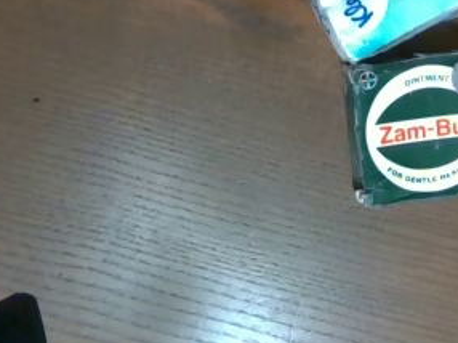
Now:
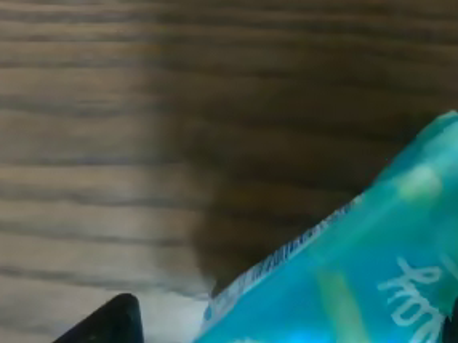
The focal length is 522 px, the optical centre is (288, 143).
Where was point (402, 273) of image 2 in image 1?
out of view
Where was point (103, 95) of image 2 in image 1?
out of view
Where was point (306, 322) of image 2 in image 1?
out of view
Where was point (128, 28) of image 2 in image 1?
out of view
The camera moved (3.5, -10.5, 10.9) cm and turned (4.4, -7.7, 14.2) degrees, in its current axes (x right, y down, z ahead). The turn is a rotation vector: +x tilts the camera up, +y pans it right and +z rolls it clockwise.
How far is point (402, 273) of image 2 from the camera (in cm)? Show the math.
Match in image 1: out of view, so can't triangulate
Estimated depth ≈ 9.0 cm
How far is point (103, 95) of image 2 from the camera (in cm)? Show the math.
Match in image 1: out of view, so can't triangulate
Estimated depth ≈ 12.2 cm
